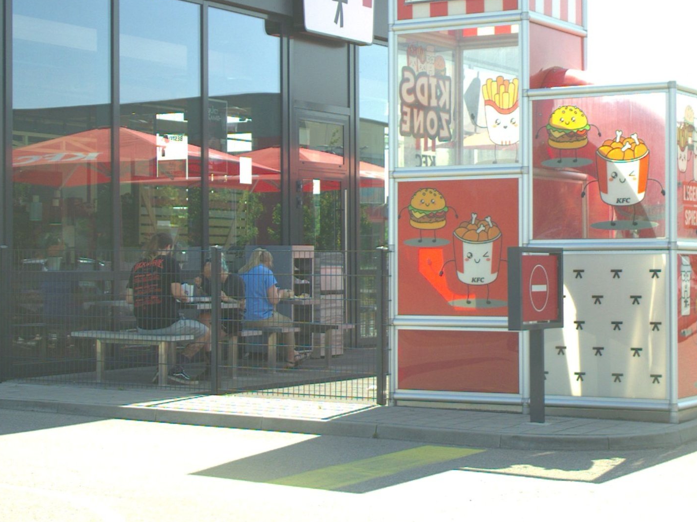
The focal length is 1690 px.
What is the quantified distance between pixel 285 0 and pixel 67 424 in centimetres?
808

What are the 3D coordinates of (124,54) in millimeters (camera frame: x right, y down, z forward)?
(-2314, -2124, 17411)

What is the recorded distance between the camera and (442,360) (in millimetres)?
13696

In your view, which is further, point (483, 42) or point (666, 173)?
point (483, 42)

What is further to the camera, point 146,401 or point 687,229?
point 146,401

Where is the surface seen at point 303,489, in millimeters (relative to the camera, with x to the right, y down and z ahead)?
(-266, 1347, 9988)

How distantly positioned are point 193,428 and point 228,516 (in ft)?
12.7

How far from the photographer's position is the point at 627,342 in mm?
12874

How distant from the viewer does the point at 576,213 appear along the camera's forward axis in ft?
45.4

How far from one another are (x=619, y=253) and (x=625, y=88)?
1422 mm

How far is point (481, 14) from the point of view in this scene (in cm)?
1347

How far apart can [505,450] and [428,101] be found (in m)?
3.60

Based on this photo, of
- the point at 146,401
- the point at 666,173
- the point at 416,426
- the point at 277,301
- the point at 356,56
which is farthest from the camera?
the point at 356,56

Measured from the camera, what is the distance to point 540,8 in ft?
43.2

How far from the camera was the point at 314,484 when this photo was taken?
404 inches

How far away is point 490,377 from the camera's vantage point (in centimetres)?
1346

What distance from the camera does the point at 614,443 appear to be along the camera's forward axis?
11740mm

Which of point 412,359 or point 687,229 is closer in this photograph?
point 687,229

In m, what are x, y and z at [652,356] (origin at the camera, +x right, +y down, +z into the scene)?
(2.29, 0.71, 12.74)

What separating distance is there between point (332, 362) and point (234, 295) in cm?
307

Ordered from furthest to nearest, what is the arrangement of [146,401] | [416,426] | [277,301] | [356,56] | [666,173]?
[356,56] → [277,301] → [146,401] → [666,173] → [416,426]

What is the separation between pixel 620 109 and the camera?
1328 cm

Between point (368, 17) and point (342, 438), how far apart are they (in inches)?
391
